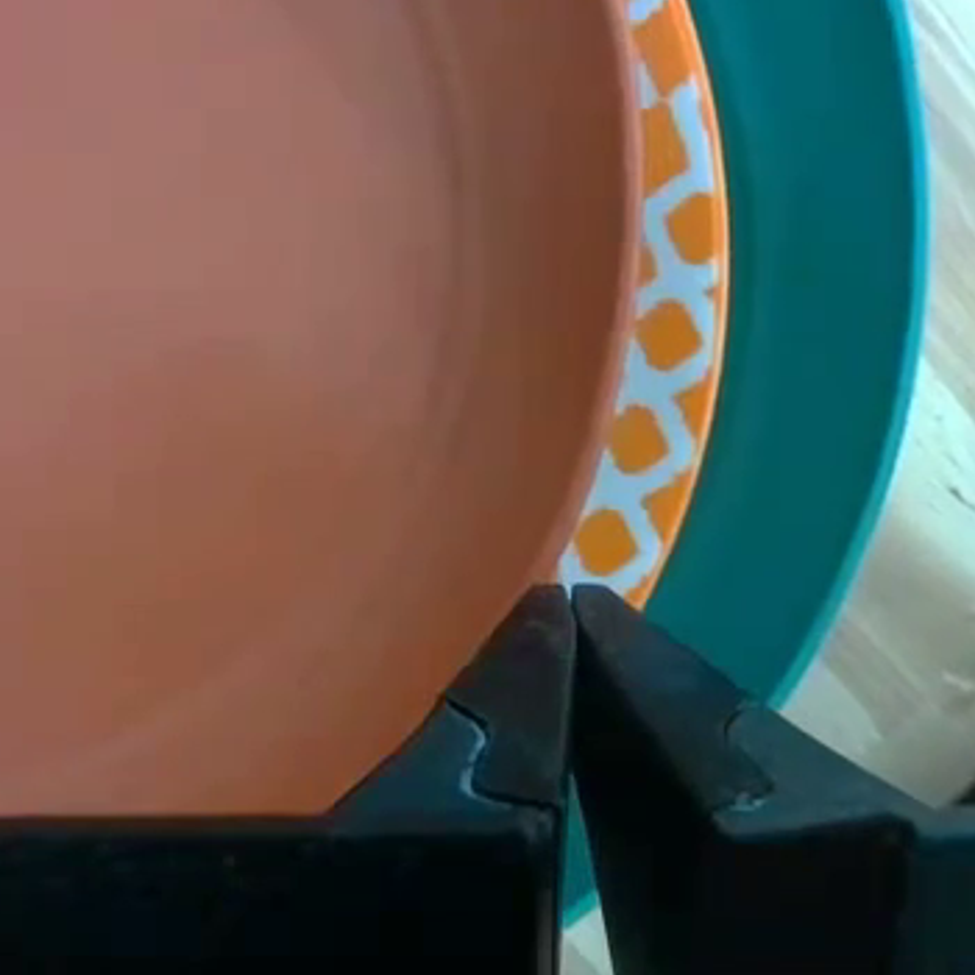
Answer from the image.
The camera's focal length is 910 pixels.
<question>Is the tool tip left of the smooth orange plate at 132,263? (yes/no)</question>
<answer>No</answer>
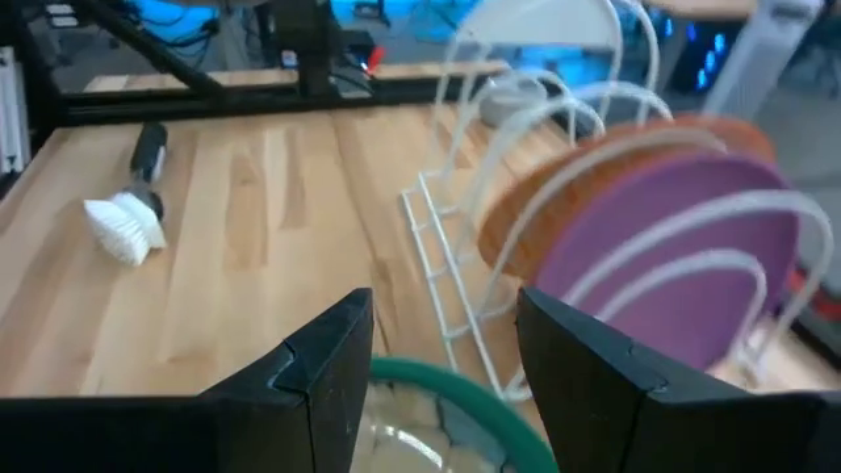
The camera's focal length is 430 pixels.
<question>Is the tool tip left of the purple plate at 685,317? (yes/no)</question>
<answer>Yes</answer>
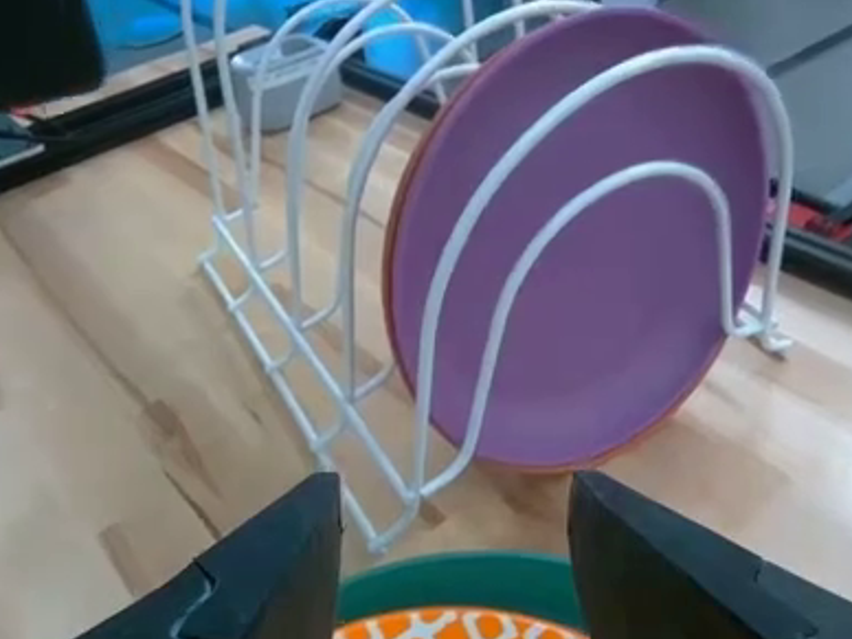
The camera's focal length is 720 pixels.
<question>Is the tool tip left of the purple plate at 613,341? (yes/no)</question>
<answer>Yes</answer>
